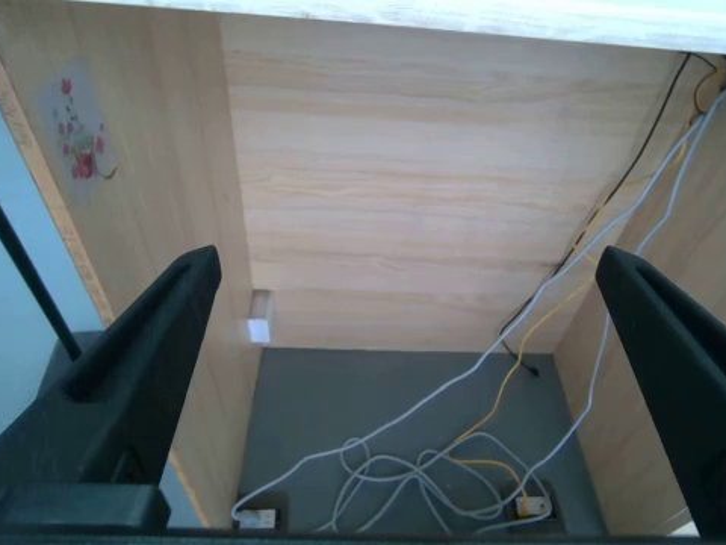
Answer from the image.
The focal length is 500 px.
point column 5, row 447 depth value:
7.9 cm
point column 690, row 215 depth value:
79.1 cm
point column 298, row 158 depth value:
83.6 cm
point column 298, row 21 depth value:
70.1 cm
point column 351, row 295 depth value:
107.0 cm
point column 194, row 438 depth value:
64.7 cm
